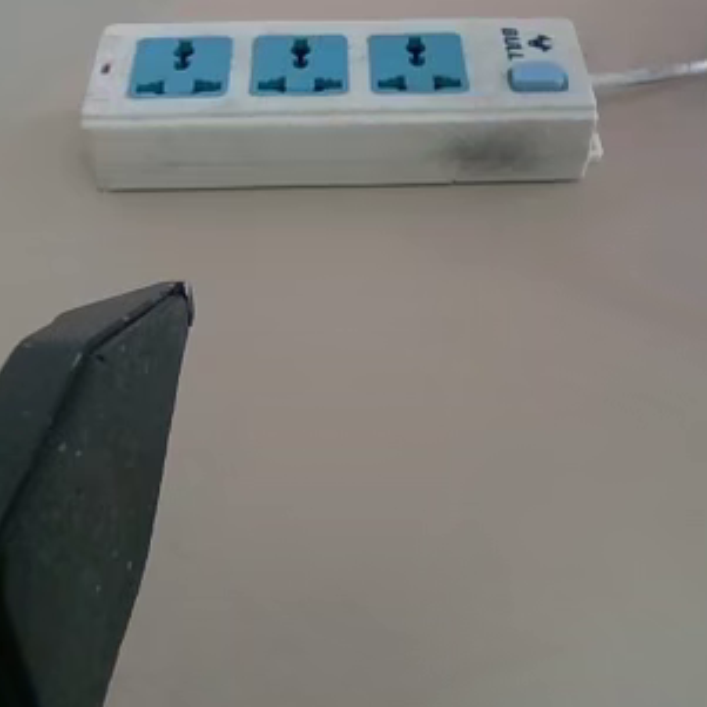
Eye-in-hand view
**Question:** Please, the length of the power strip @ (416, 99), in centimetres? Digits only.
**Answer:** 17.1

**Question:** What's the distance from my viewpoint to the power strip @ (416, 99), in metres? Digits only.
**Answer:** 0.315

